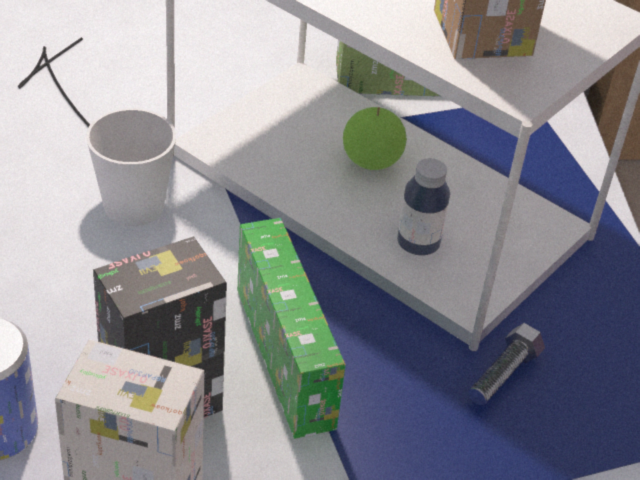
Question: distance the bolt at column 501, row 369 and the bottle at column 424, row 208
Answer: 178 millimeters

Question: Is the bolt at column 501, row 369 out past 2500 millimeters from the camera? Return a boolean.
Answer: false

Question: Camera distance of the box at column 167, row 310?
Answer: 992 millimeters

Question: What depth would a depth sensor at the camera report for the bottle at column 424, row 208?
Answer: 1217 millimeters

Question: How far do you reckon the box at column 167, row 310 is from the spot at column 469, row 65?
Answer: 332 millimeters

